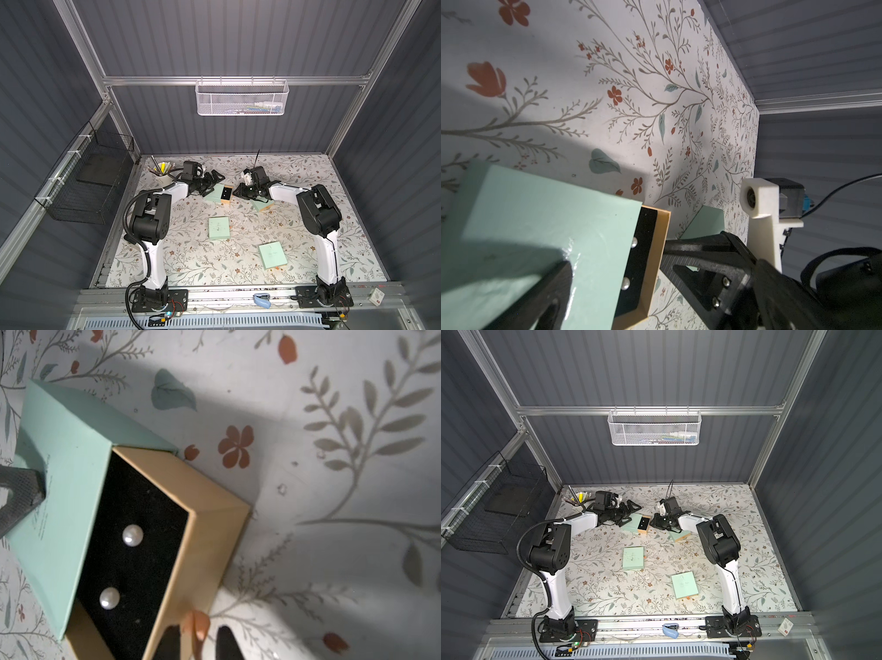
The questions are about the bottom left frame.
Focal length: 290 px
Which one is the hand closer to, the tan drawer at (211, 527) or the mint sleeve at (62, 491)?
tan drawer
